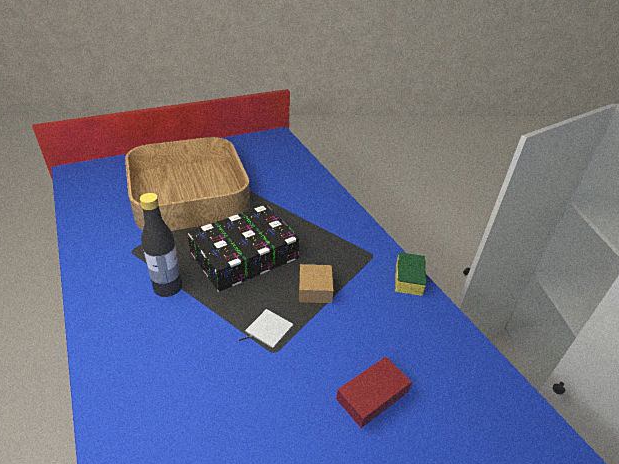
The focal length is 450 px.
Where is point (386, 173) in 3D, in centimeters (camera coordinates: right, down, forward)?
(47.2, -35.9, 274.8)

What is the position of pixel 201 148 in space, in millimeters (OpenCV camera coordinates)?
(-320, -247, 1321)

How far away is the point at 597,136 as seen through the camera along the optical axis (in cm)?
128.0

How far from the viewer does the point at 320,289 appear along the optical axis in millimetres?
915

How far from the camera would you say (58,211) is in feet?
3.726

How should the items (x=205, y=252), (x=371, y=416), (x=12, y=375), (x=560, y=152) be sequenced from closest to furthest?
1. (x=371, y=416)
2. (x=205, y=252)
3. (x=560, y=152)
4. (x=12, y=375)

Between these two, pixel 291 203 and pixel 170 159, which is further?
pixel 170 159

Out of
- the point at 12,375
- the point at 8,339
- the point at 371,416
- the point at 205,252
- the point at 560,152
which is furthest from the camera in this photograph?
the point at 8,339

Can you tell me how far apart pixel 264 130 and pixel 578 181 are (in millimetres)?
1019

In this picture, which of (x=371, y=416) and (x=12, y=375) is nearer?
(x=371, y=416)

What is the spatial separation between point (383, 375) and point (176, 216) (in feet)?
2.008

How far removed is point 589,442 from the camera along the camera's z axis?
111.8cm

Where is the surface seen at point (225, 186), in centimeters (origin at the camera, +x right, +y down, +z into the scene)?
(-23.6, -12.8, 125.4)

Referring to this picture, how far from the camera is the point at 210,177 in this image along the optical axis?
1.286 meters

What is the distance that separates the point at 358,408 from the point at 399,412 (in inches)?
3.26

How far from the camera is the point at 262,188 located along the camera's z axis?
4.140 ft

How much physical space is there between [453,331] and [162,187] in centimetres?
83.8

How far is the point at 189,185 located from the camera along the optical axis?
4.098 ft

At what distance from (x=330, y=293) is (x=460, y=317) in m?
0.275

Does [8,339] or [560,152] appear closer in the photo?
[560,152]

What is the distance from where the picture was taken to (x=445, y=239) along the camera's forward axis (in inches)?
89.66

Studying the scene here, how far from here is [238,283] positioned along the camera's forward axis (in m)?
0.968

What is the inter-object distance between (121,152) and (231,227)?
1.883 feet
